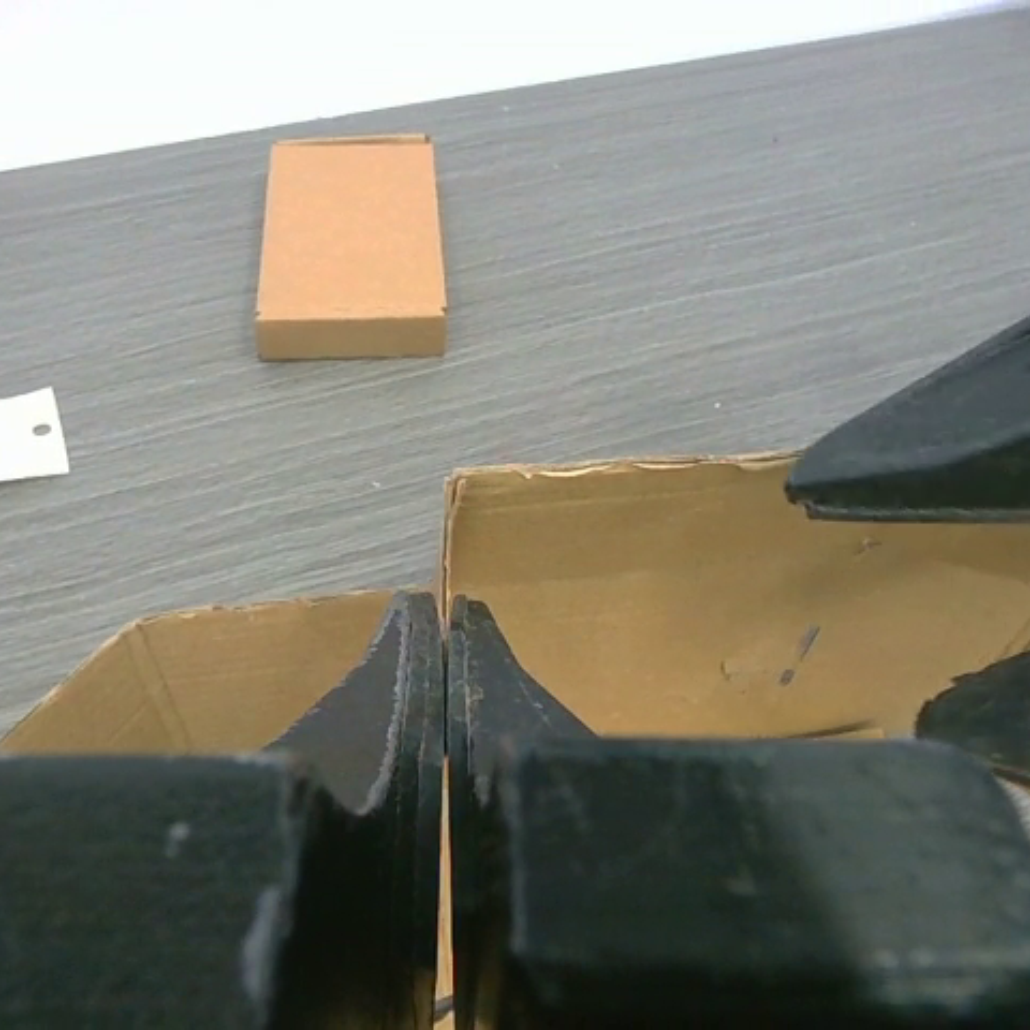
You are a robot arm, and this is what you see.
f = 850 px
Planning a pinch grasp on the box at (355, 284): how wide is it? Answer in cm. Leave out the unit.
8.1
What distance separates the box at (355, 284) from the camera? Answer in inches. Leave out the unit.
14.6
